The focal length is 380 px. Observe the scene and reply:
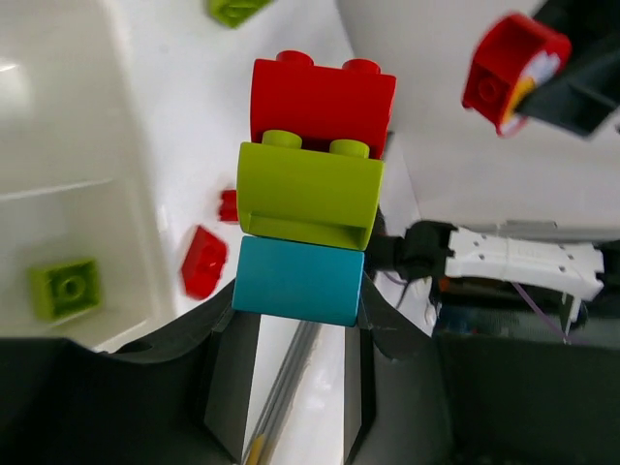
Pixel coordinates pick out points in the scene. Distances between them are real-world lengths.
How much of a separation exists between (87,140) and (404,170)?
72.5 centimetres

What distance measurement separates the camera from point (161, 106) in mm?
312

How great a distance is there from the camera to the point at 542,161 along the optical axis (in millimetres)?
730

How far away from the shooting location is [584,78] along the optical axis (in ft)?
0.708

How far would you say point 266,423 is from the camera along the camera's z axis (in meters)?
0.442

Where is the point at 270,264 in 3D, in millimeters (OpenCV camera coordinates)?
(-10, 7, 93)

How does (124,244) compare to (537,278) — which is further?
(537,278)

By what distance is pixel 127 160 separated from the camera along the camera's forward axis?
0.663 feet

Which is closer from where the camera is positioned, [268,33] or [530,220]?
[268,33]

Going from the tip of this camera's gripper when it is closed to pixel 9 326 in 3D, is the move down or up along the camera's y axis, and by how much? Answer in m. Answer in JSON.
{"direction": "down", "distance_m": 0.036}

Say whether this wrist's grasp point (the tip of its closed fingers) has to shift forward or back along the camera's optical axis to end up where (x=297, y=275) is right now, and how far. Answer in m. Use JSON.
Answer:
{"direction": "back", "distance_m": 0.057}

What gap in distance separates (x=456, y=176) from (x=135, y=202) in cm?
75.4

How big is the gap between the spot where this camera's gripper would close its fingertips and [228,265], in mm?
245

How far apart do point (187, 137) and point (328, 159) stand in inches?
11.26

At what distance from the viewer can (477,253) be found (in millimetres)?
547

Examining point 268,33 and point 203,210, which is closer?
point 203,210

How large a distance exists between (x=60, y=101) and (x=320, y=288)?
0.210m

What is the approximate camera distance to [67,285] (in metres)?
0.230

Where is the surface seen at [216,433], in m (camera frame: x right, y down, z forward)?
(-0.021, 0.044, 0.084)

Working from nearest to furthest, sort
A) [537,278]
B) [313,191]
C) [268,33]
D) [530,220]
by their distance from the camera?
1. [313,191]
2. [268,33]
3. [537,278]
4. [530,220]

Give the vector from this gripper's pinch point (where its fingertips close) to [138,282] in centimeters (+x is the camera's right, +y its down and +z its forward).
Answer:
(-9.7, 1.1, 7.7)

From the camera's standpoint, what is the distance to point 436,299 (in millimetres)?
1134

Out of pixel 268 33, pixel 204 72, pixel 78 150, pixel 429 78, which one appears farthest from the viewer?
pixel 429 78

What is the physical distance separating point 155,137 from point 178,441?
28.5cm

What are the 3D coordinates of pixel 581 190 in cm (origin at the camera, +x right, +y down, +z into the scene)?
(53.9, -9.1, 74.7)

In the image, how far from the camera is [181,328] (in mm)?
87
